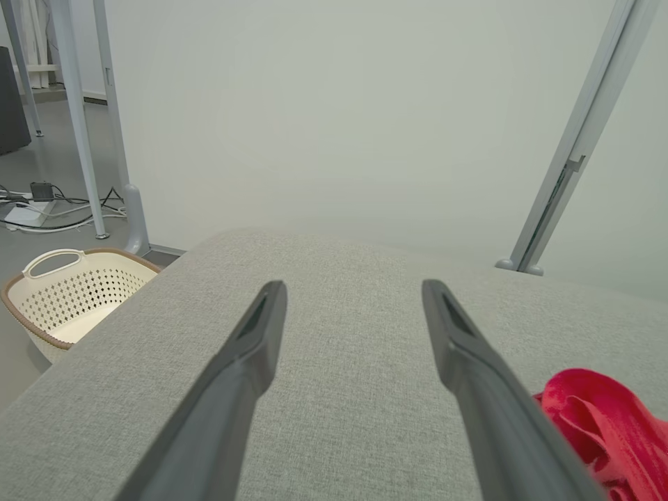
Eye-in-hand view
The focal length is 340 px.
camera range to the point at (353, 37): 0.656 metres
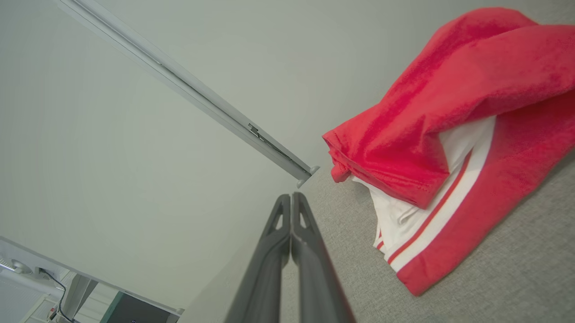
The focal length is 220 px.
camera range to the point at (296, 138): 0.731 metres
